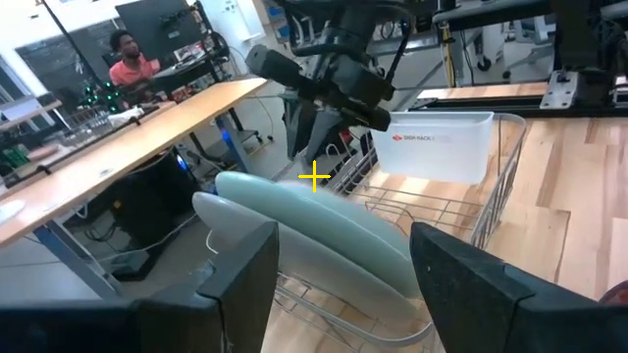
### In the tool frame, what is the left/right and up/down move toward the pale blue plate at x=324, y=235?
Left: 0 cm / down: 7 cm.

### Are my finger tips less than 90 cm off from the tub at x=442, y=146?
Yes.

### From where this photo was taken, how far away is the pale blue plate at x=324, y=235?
25 cm.

